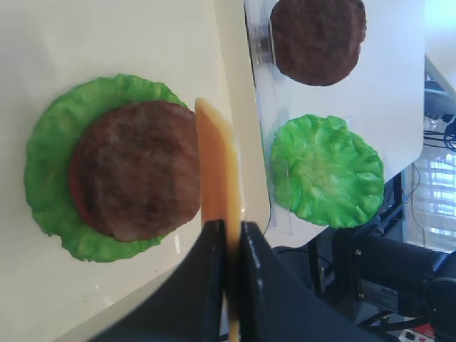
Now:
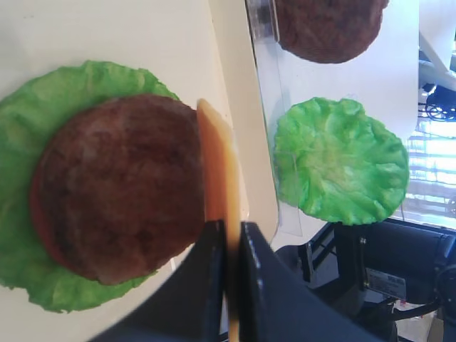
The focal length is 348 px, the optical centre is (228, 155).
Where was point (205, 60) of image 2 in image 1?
[212, 78]
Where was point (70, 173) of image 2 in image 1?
[100, 152]
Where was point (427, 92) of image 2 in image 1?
[446, 123]
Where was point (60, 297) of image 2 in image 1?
[84, 249]
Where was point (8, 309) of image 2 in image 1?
[44, 257]
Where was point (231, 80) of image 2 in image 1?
[234, 95]
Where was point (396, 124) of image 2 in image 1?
[399, 147]
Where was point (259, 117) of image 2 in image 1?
[256, 127]
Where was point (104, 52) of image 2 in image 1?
[131, 68]
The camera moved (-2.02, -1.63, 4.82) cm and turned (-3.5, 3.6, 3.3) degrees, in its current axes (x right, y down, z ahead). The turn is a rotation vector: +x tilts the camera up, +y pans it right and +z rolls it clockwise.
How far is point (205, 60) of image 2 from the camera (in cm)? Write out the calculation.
In image 1: (212, 78)
Lens distortion: small
Corrected for the turn = (212, 78) rotated by (3.5, -3.6, -3.3) degrees = (184, 57)
Parallax in x = 184 − 205 = -21 px
Pixels from centre = 184 − 228 = -44 px
Depth = (focal length × move right − pixels from centre × move ahead) / parallax = (348 × (-2.02) − (-44) × 4.82) / (-21) = (-702.96 − (-212.08)) / (-21) = -490.88 / (-21) = 23.4 cm
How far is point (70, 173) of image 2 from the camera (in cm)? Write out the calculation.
In image 1: (100, 152)
Lens distortion: small
Corrected for the turn = (100, 152) rotated by (3.5, -3.6, -3.3) degrees = (74, 139)
Parallax in y = 139 − 173 = -34 px
Pixels from centre = 139 − 155 = -16 px
Depth = (focal length × move down − pixels from centre × move ahead) / parallax = (348 × (-1.63) − (-16) × 4.82) / (-34) = (-567.24 − (-77.12)) / (-34) = -490.12 / (-34) = 14.4 cm
